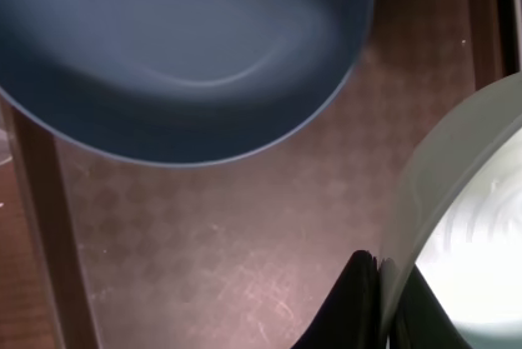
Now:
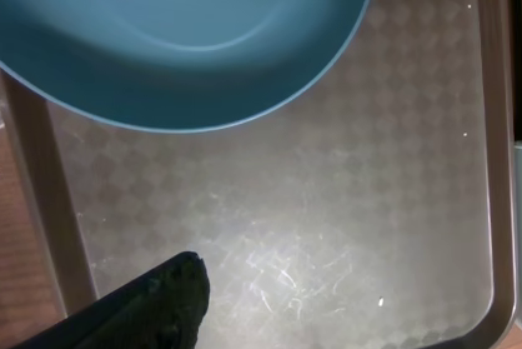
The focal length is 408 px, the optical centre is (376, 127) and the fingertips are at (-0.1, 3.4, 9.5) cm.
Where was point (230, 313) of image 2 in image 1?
[227, 344]
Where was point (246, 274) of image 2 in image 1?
[244, 305]
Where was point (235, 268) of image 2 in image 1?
[233, 299]
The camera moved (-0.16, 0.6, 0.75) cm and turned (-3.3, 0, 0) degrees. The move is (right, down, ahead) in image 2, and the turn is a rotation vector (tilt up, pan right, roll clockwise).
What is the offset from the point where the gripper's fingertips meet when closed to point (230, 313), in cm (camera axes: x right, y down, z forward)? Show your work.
Match in image 1: (227, 344)
Lens distortion: small
Without the rotation = (227, 344) rotated by (3.3, 0, 0) degrees = (231, 315)
Parallax in y = 315 − 313 = 2 px, too small to triangulate
Depth by eye ≈ 27.4 cm
Right of the camera = (x − centre x) × depth ÷ focal length = (230 − 376) × 27.4 ÷ 408 = -9.8 cm
Down from the camera = (y − centre y) × depth ÷ focal length = (313 − 127) × 27.4 ÷ 408 = 12.5 cm
From the fingertips = (right, down, depth) − fingertips = (-9.8, 12.5, 27.4) − (-0.1, 3.4, 9.5) = (-9.7, 9.1, 17.9) cm
Is that point where the fingertips would close? no
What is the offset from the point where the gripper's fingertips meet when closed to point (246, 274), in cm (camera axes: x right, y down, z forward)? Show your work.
Match in image 1: (244, 305)
Lens distortion: small
Without the rotation = (244, 305) rotated by (3.3, 0, 0) degrees = (247, 278)
Parallax in y = 278 − 274 = 4 px, too small to triangulate
Depth by eye ≈ 27.2 cm
Right of the camera = (x − centre x) × depth ÷ focal length = (246 − 376) × 27.2 ÷ 408 = -8.7 cm
Down from the camera = (y − centre y) × depth ÷ focal length = (274 − 127) × 27.2 ÷ 408 = 9.8 cm
From the fingertips = (right, down, depth) − fingertips = (-8.7, 9.8, 27.2) − (-0.1, 3.4, 9.5) = (-8.6, 6.4, 17.7) cm
Is that point where the fingertips would close? no
